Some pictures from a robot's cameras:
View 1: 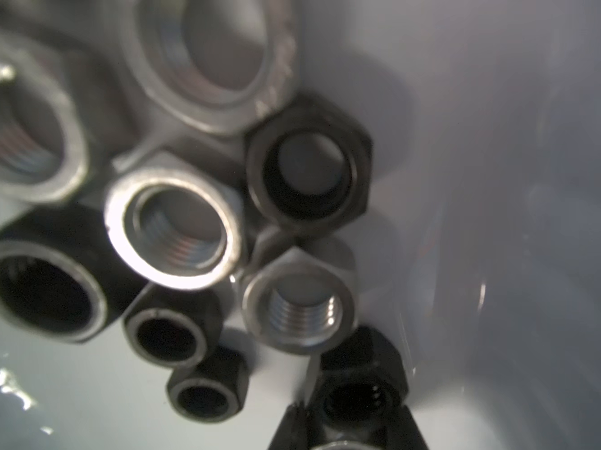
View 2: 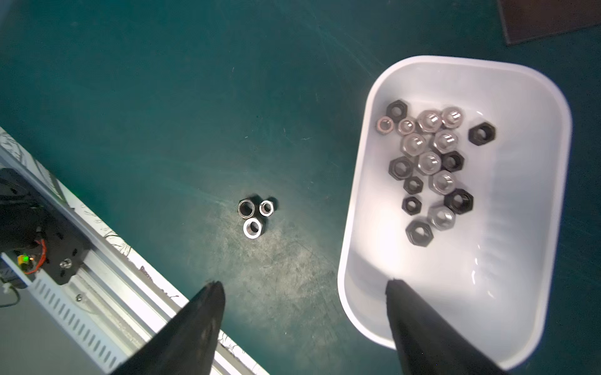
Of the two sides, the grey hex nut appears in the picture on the right.
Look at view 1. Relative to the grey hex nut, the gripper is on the right.
